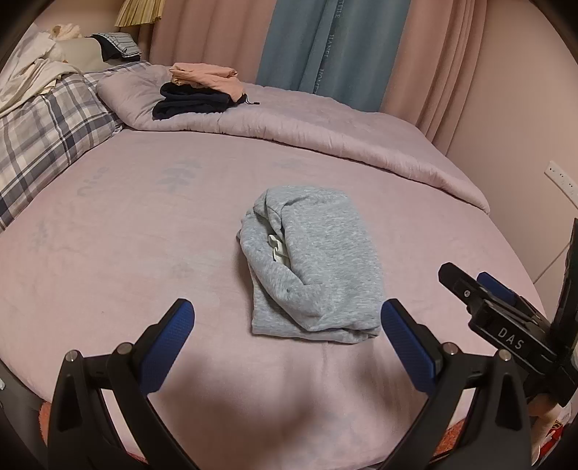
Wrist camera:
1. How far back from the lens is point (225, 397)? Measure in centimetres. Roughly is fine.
17
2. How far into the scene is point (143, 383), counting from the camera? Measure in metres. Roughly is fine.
0.05
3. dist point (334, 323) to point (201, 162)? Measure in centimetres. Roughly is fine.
46
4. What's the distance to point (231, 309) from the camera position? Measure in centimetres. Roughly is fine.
24
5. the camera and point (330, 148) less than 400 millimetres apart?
Nope
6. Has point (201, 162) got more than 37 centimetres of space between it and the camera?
Yep
